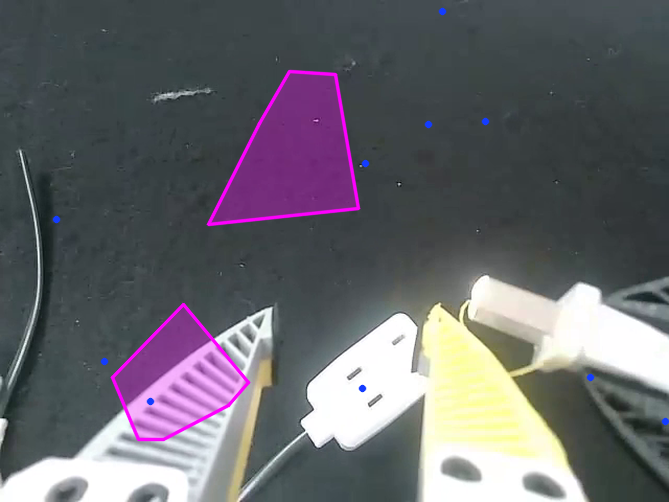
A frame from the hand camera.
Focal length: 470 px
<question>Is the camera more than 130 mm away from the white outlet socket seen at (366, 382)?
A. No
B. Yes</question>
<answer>B. Yes</answer>
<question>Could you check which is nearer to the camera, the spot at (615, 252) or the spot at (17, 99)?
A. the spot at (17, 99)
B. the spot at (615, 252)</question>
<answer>B. the spot at (615, 252)</answer>
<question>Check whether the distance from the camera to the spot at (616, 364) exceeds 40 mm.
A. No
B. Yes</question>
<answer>B. Yes</answer>
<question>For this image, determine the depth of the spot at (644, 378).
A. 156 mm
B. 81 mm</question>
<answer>B. 81 mm</answer>
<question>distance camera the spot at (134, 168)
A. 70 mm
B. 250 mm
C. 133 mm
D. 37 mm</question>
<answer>B. 250 mm</answer>
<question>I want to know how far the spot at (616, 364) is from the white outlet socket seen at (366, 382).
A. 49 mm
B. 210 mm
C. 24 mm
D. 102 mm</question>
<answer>D. 102 mm</answer>
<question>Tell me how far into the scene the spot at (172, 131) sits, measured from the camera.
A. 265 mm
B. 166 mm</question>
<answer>A. 265 mm</answer>
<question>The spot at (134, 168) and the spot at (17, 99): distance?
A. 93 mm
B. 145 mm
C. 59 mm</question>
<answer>A. 93 mm</answer>
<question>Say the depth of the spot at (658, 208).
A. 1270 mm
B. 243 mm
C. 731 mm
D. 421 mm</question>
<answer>B. 243 mm</answer>
